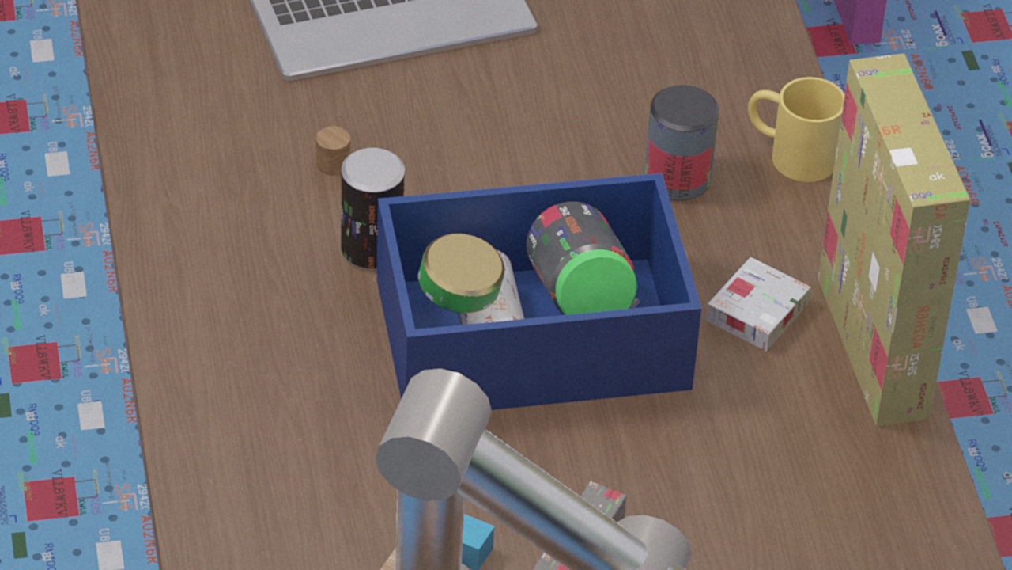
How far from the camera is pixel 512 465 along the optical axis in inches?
119.14

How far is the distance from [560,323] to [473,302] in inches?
4.09

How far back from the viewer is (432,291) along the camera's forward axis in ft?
11.548

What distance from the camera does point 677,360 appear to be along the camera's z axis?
353.2cm

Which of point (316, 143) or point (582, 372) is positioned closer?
point (582, 372)

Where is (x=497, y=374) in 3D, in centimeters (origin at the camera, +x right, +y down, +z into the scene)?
(-0.8, 9.0, 350.0)

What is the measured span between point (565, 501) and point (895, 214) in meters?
0.522

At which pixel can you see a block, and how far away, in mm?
(476, 542), 3367 mm

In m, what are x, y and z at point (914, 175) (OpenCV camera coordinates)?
(0.396, -0.106, 3.352)

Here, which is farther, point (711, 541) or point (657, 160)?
point (657, 160)

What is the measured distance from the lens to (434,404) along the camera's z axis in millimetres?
2974

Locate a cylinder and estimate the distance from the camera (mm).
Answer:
(332,150), 3746 mm

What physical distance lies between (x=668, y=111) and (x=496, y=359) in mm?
387

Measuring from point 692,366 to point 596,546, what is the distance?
482 mm

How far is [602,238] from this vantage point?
3520mm

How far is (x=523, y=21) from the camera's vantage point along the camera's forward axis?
3.947 meters

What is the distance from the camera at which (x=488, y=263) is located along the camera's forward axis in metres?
3.536

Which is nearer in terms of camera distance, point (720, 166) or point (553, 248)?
point (553, 248)

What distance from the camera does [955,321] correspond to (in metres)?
4.807
